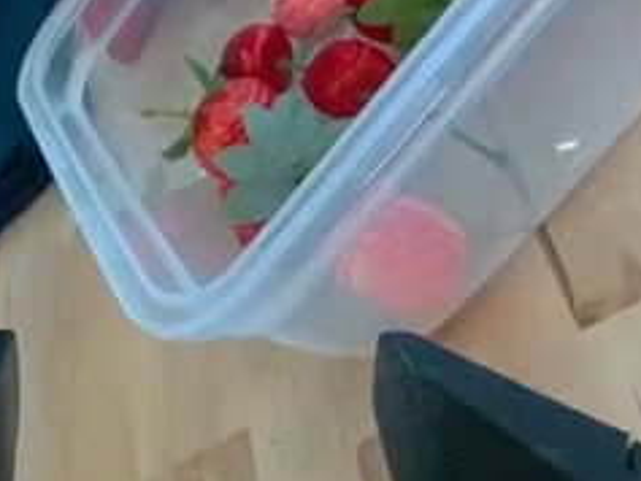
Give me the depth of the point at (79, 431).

Close to 29.0 centimeters.

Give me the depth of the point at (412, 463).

Close to 10.2 centimeters.

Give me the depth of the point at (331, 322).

Close to 18.7 centimeters.

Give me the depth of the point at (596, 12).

Close to 17.2 centimeters.

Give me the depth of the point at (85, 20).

Close to 26.1 centimeters.

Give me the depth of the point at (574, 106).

Close to 18.6 centimeters.

